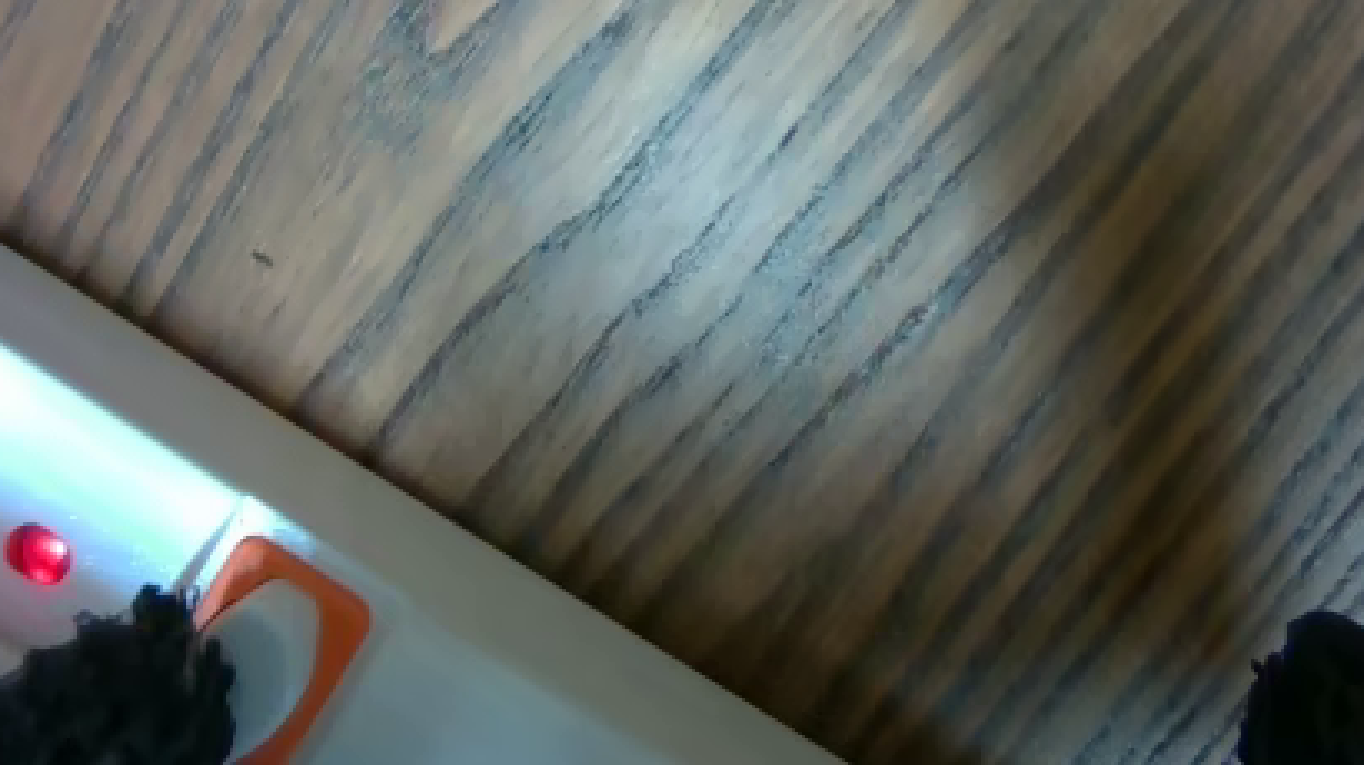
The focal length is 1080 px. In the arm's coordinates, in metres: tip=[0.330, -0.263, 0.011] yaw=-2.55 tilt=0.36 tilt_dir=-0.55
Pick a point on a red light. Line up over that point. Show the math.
Red light: pixel (31, 557)
Going straight down, the gripper lands at: (787, 574)
Offset right in the picture ≈ -0.071 m
Offset up in the picture ≈ 0.006 m
Picture right, in the arm's axes = (cos(yaw), sin(yaw)) = (cos(-2.55), sin(-2.55)) = (-0.830, -0.558)
Picture up, in the arm's axes = (-sin(yaw), cos(yaw)) = (0.558, -0.830)
Move = offset right × picture right + offset up × picture up = -0.071 × (-0.830, -0.558) + 0.006 × (0.558, -0.830) = (0.062, 0.035) m
Goal = tip + move = (0.330, -0.263) + (0.062, 0.035) = (0.392, -0.228) m
Distance to move = √(0.062² + 0.035²) = 0.071 m
Already lined up (within 0.02 m)? 0.071 ≥ 0.02, so no
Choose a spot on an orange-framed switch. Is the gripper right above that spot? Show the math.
Orange-framed switch: pixel (277, 653)
Going straight down, the gripper lands at: (787, 574)
Offset right in the picture ≈ -0.045 m
Offset up in the picture ≈ -0.003 m
Picture right, in the arm's axes = (cos(yaw), sin(yaw)) = (cos(-2.55), sin(-2.55)) = (-0.830, -0.558)
Picture up, in the arm's axes = (-sin(yaw), cos(yaw)) = (0.558, -0.830)
Move = offset right × picture right + offset up × picture up = -0.045 × (-0.830, -0.558) + (-0.003) × (0.558, -0.830) = (0.036, 0.028) m
Goal = tip + move = (0.330, -0.263) + (0.036, 0.028) = (0.366, -0.235) m
Distance to move = √(0.036² + 0.028²) = 0.046 m
Lined up (within 0.02 m)? 0.046 ≥ 0.02, so no
